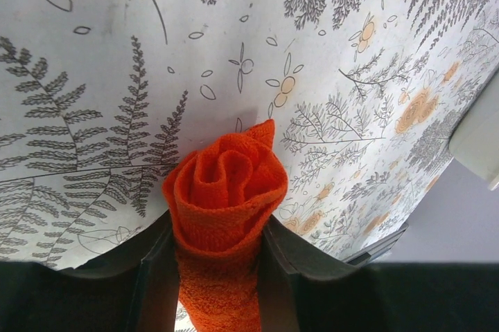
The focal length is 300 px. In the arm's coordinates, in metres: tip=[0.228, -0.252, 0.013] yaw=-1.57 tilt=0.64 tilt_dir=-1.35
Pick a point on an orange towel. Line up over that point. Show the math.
Orange towel: pixel (225, 186)
Spot straight below the gripper: (205, 193)
Gap right in the image: about -0.009 m (as if seen from straight overhead; perspective puts the point's pixel right of the landing spot)
Gap up in the image: about 0.037 m
Image right, in the arm's axes = (cos(yaw), sin(yaw)) = (cos(-1.57), sin(-1.57)) = (0.001, -1.000)
Image up, in the arm's axes = (-sin(yaw), cos(yaw)) = (1.000, 0.001)
Move = gap right * image right + gap up * image up = -0.009 * (0.001, -1.000) + 0.037 * (1.000, 0.001) = (0.037, 0.009) m
Target = tip + move = (0.228, -0.252) + (0.037, 0.009) = (0.265, -0.243) m
Distance to move = sqrt(0.037^2 + 0.009^2) = 0.038 m
Lined up already (within 0.02 m)? 0.038 >= 0.02, so no
